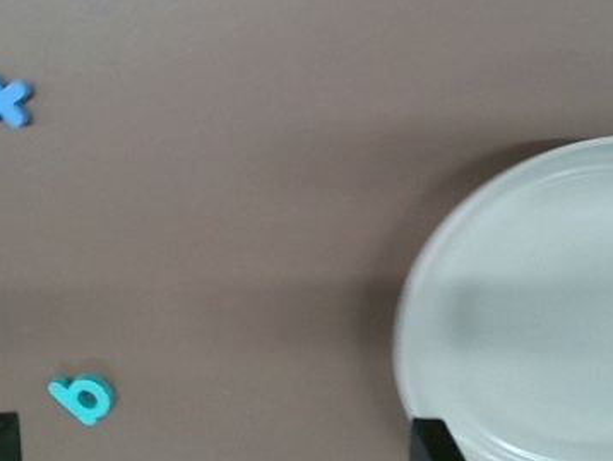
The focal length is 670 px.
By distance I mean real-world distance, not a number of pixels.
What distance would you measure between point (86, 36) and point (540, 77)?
0.704ft

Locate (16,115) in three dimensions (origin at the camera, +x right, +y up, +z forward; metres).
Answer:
(-0.142, 0.056, 0.314)

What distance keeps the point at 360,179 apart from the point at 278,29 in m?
0.08

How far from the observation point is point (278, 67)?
0.31m

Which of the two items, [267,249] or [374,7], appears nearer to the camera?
[374,7]

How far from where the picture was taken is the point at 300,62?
0.31 metres

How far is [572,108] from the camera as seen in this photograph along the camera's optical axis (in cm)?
31.0

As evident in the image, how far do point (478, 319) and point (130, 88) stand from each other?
0.676 feet

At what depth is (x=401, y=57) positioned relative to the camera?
1.005ft

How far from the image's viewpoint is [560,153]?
0.29 meters

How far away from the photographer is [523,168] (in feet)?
0.97

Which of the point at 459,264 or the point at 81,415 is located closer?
the point at 459,264

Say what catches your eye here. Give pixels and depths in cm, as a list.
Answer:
- beige plate (612,326): 33.7 cm

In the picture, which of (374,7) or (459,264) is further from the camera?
(459,264)

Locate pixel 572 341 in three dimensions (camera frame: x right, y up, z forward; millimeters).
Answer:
(132, -55, 340)

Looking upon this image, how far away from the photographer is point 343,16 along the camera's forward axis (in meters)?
0.30

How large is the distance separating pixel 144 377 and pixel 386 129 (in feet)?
0.61

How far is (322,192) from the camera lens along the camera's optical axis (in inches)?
12.87
